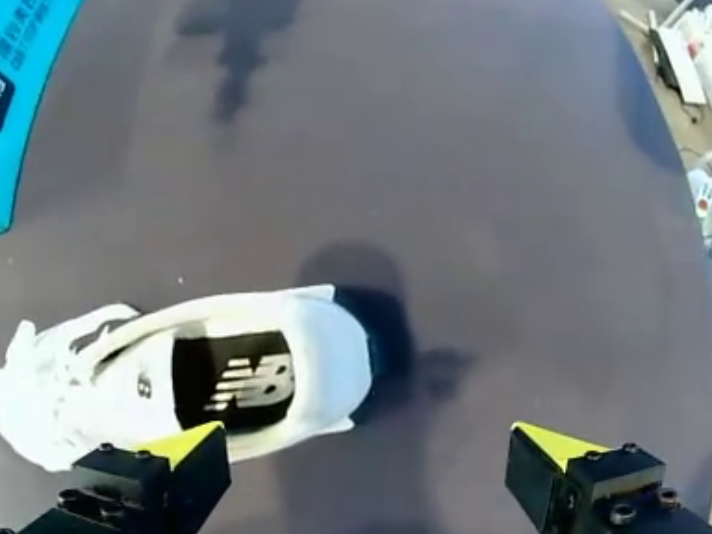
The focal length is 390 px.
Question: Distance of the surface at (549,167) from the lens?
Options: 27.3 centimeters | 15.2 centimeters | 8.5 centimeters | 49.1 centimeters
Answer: 27.3 centimeters

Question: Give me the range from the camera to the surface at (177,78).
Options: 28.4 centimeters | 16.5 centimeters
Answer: 28.4 centimeters

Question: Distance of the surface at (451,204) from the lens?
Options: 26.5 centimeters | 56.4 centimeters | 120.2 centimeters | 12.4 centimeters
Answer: 26.5 centimeters

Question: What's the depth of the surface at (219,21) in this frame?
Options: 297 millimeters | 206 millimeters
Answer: 297 millimeters

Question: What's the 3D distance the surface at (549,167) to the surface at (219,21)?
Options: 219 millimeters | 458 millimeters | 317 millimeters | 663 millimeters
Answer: 317 millimeters

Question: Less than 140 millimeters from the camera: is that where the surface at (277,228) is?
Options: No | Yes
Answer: No

